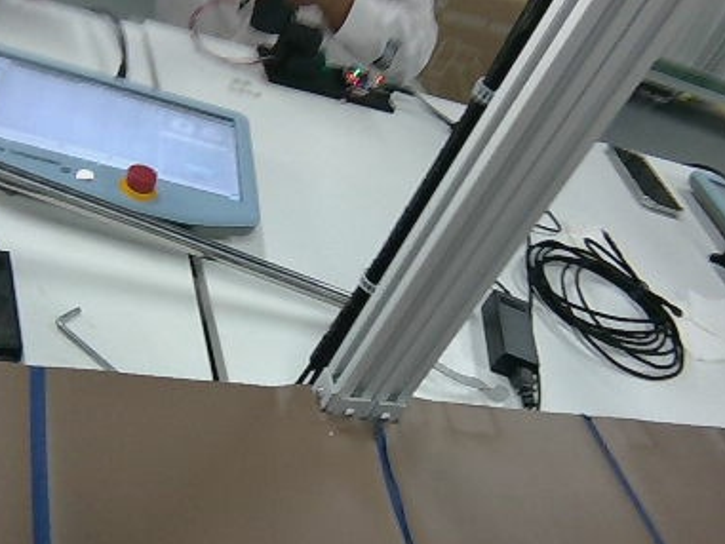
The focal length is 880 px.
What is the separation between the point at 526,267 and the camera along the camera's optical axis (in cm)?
109.8

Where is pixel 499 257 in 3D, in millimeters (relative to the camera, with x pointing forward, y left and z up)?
(576, -88, 9)

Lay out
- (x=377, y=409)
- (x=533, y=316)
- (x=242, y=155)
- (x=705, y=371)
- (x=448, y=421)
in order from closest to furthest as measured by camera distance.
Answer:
(x=377, y=409) < (x=448, y=421) < (x=242, y=155) < (x=533, y=316) < (x=705, y=371)

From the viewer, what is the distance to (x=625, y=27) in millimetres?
474

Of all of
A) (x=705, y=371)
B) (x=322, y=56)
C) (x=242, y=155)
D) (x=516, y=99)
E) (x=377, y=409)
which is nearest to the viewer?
(x=516, y=99)

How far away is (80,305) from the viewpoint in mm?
722

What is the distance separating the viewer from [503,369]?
911 millimetres

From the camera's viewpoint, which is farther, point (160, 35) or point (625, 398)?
point (160, 35)

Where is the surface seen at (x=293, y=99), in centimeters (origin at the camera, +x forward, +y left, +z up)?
(117.4, 9.1, 22.8)

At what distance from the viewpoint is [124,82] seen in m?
0.95

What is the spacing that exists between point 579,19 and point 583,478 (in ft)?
1.36

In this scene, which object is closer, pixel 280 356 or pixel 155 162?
pixel 280 356

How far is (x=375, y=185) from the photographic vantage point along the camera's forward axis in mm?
1098

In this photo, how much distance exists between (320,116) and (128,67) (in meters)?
0.26

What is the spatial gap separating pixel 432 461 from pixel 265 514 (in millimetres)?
157

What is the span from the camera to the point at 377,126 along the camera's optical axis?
4.010ft

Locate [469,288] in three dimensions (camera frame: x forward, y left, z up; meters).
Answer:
(0.590, -0.070, -0.011)

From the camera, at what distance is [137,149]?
0.88 metres

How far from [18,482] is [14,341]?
16.1 cm

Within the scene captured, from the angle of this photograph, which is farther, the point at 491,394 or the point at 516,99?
the point at 491,394

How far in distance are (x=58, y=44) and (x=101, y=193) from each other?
0.31 meters

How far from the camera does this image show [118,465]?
540 millimetres

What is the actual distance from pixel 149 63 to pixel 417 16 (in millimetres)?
657
